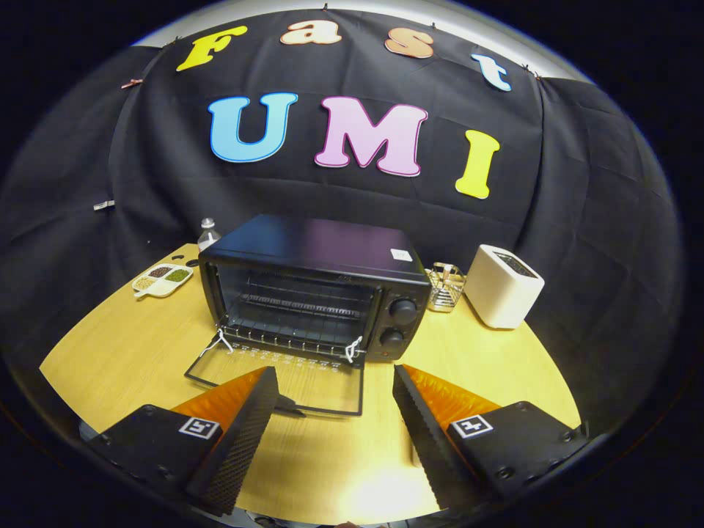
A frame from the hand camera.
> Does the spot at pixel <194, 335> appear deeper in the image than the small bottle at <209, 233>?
no
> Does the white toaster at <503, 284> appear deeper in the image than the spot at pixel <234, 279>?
yes
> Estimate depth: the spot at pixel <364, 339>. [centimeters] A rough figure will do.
35 centimeters
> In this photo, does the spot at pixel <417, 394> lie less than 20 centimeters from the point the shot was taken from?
yes
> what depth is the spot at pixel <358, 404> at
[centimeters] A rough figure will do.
28 centimeters
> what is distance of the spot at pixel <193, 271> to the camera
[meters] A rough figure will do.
0.57 meters
